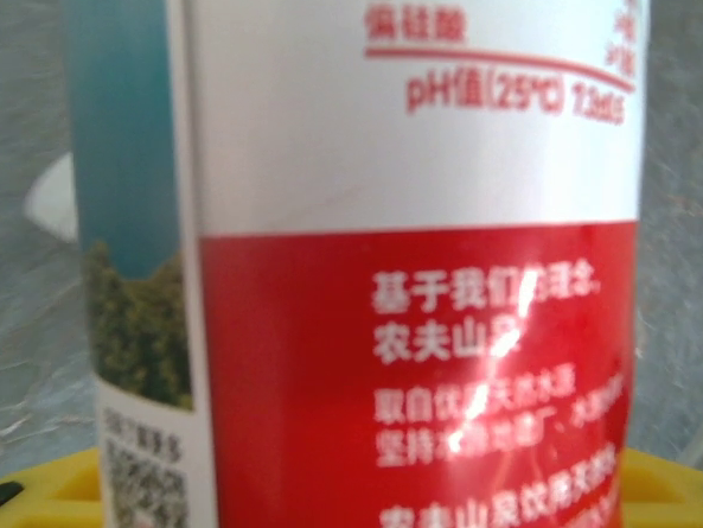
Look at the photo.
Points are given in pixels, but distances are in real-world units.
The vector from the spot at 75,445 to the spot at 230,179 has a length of 7.3 in.
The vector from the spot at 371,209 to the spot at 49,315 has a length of 7.5 in.
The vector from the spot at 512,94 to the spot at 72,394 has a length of 7.8 in.
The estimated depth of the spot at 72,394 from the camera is 7.2 in.
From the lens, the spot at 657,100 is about 15.3 in away.
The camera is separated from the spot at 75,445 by 7.1 in.
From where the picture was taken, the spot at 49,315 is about 7.3 in away.
